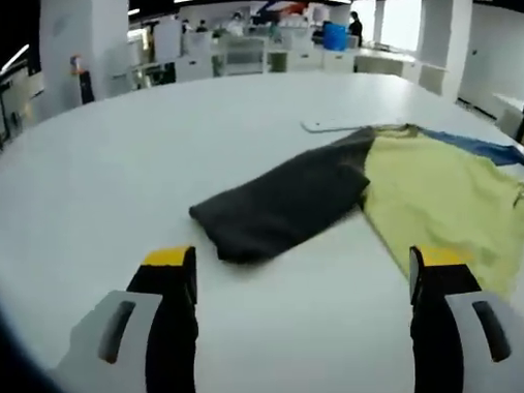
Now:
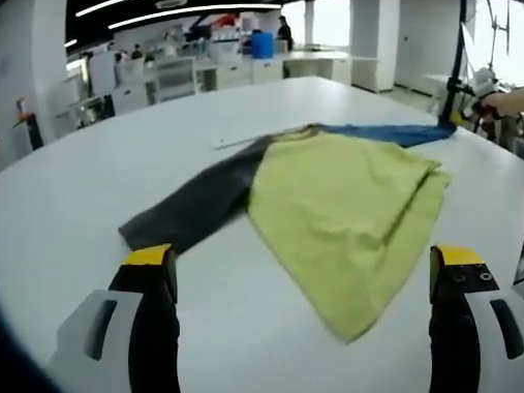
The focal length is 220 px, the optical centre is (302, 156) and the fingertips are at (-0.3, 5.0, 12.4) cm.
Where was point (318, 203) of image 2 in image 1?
[433, 208]
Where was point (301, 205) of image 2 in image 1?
[417, 207]
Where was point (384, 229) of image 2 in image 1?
[497, 245]
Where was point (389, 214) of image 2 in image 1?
[499, 231]
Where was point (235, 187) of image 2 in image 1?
[344, 177]
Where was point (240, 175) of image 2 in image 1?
[348, 164]
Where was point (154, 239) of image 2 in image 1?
[246, 228]
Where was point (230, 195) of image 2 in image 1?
[344, 186]
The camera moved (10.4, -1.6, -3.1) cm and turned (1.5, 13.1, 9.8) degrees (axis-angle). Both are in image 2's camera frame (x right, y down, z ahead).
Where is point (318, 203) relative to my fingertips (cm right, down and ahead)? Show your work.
Match in image 1: (433, 208)
Lens distortion: too large to triangulate
Estimated depth: about 31.8 cm
Right of the camera = (x - centre x) * depth / focal length = (318 - 302) * 31.8 / 220 = 2.3 cm
Down from the camera = (y - centre y) * depth / focal length = (203 - 156) * 31.8 / 220 = 6.8 cm
From the fingertips = (right, down, depth) - fingertips = (2.3, 6.8, 31.8) - (-0.3, 5.0, 12.4) = (2.6, 1.8, 19.4) cm
If I closed now, would that point be between the fingertips? no
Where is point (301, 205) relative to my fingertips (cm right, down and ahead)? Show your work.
Match in image 1: (417, 207)
Lens distortion: too large to triangulate
Estimated depth: about 31.4 cm
Right of the camera = (x - centre x) * depth / focal length = (301 - 302) * 31.4 / 220 = -0.1 cm
Down from the camera = (y - centre y) * depth / focal length = (205 - 156) * 31.4 / 220 = 7.0 cm
From the fingertips = (right, down, depth) - fingertips = (-0.1, 7.0, 31.4) - (-0.3, 5.0, 12.4) = (0.2, 2.0, 19.0) cm
If I closed now, would that point be between the fingertips? no
